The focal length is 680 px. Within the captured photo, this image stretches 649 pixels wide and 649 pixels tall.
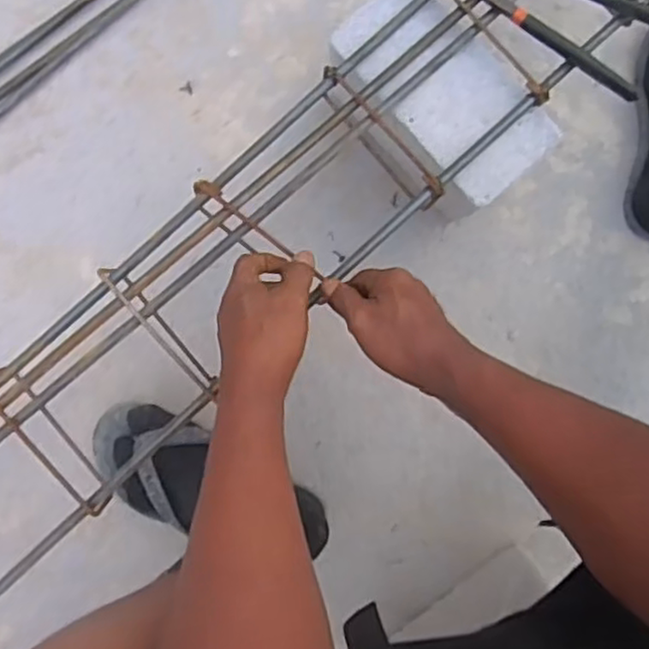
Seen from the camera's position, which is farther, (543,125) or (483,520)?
(483,520)

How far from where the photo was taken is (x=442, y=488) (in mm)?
763

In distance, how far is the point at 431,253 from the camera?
74.8 cm

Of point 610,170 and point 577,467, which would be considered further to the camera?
point 610,170

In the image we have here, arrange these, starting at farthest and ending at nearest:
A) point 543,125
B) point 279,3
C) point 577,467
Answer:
point 279,3, point 543,125, point 577,467

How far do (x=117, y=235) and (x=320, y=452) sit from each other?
0.327 m

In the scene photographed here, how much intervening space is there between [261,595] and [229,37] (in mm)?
593

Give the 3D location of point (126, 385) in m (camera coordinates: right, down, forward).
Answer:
(-0.210, 0.062, 0.737)

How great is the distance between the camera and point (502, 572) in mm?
731

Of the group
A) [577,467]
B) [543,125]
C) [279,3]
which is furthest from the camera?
[279,3]

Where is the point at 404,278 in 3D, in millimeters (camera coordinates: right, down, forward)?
(59, -35, 491)

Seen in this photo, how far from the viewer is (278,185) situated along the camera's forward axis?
559mm

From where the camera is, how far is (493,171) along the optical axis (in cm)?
56.5

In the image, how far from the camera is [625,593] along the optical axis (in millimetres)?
358

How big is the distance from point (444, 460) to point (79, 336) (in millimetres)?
414

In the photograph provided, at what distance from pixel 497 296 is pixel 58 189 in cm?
50.0

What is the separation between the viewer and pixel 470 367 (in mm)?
439

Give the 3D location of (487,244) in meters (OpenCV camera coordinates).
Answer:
(0.185, -0.092, 0.754)

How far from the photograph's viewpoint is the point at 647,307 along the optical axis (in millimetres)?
764

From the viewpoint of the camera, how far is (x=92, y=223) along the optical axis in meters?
0.743

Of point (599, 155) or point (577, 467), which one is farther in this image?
point (599, 155)

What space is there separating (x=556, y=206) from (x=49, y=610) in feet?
2.354

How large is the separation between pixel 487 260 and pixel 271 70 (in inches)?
12.66
